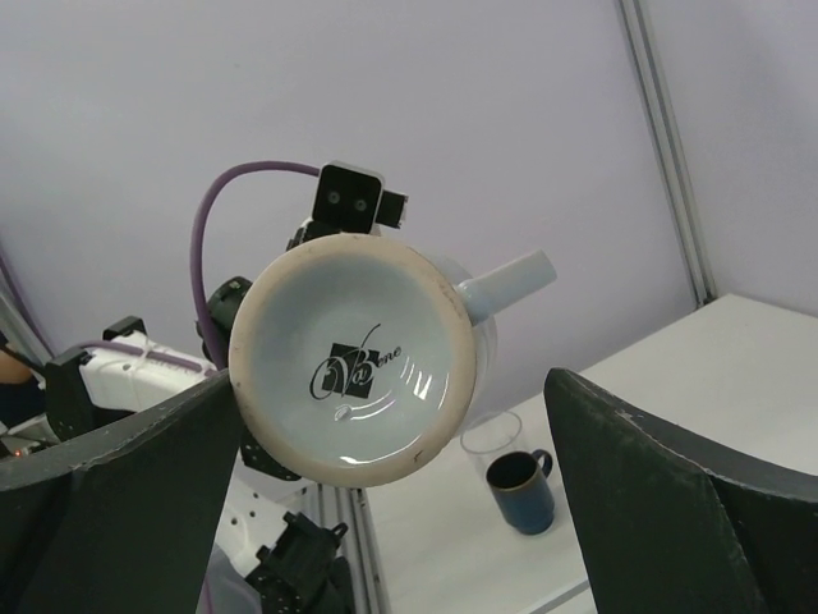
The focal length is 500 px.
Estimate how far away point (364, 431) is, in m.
0.129
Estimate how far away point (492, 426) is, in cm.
69.7
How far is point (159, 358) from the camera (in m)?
0.454
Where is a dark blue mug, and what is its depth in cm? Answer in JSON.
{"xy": [515, 476], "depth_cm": 60.2}
